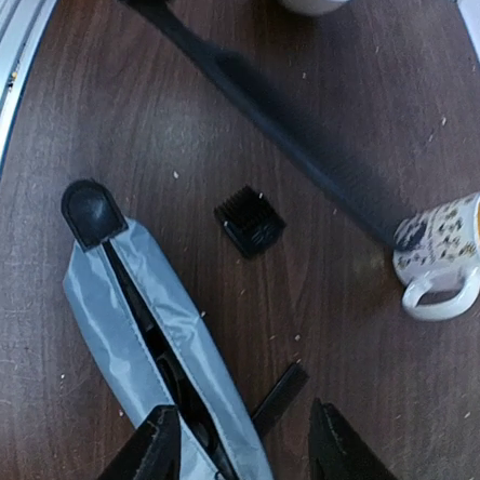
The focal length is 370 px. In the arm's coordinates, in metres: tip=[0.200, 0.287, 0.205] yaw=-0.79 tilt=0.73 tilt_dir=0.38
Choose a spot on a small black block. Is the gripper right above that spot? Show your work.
Small black block: pixel (250, 221)
Going straight down, the gripper lands at: (178, 368)
Error right in the image ≈ 0.073 m
Error up in the image ≈ 0.112 m
Image right, in the arm's axes = (cos(yaw), sin(yaw)) = (cos(-0.79), sin(-0.79)) = (0.704, -0.710)
Image up, in the arm's axes = (-sin(yaw), cos(yaw)) = (0.710, 0.704)
Move = error right × image right + error up × image up = 0.073 × (0.704, -0.710) + 0.112 × (0.710, 0.704) = (0.131, 0.027) m
Goal = tip + move = (0.200, 0.287) + (0.131, 0.027) = (0.331, 0.314) m
Length of the move = √(0.131² + 0.027²) = 0.134 m
Lined up (within 0.02 m)? 0.134 ≥ 0.02, so no
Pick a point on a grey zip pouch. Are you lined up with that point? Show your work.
Grey zip pouch: pixel (157, 325)
Going straight down, the gripper lands at: (178, 368)
Error right in the image ≈ -0.013 m
Error up in the image ≈ 0.025 m
Image right, in the arm's axes = (cos(yaw), sin(yaw)) = (cos(-0.79), sin(-0.79)) = (0.704, -0.710)
Image up, in the arm's axes = (-sin(yaw), cos(yaw)) = (0.710, 0.704)
Move = error right × image right + error up × image up = -0.013 × (0.704, -0.710) + 0.025 × (0.710, 0.704) = (0.009, 0.027) m
Goal = tip + move = (0.200, 0.287) + (0.009, 0.027) = (0.209, 0.314) m
Length of the move = √(0.009² + 0.027²) = 0.028 m
Lined up (within 0.02 m)? 0.028 ≥ 0.02, so no
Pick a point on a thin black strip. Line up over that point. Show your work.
Thin black strip: pixel (279, 391)
Going straight down, the gripper lands at: (178, 368)
Error right in the image ≈ 0.101 m
Error up in the image ≈ -0.038 m
Image right, in the arm's axes = (cos(yaw), sin(yaw)) = (cos(-0.79), sin(-0.79)) = (0.704, -0.710)
Image up, in the arm's axes = (-sin(yaw), cos(yaw)) = (0.710, 0.704)
Move = error right × image right + error up × image up = 0.101 × (0.704, -0.710) + (-0.038) × (0.710, 0.704) = (0.044, -0.098) m
Goal = tip + move = (0.200, 0.287) + (0.044, -0.098) = (0.244, 0.189) m
Length of the move = √(0.044² + (-0.098)²) = 0.107 m
Already lined up (within 0.02 m)? 0.107 ≥ 0.02, so no
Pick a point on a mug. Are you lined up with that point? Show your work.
Mug: pixel (455, 250)
Going straight down, the gripper lands at: (178, 368)
Error right in the image ≈ 0.239 m
Error up in the image ≈ 0.077 m
Image right, in the arm's axes = (cos(yaw), sin(yaw)) = (cos(-0.79), sin(-0.79)) = (0.704, -0.710)
Image up, in the arm's axes = (-sin(yaw), cos(yaw)) = (0.710, 0.704)
Move = error right × image right + error up × image up = 0.239 × (0.704, -0.710) + 0.077 × (0.710, 0.704) = (0.223, -0.115) m
Goal = tip + move = (0.200, 0.287) + (0.223, -0.115) = (0.423, 0.172) m
Length of the move = √(0.223² + (-0.115)²) = 0.251 m
Lined up (within 0.02 m)? 0.251 ≥ 0.02, so no
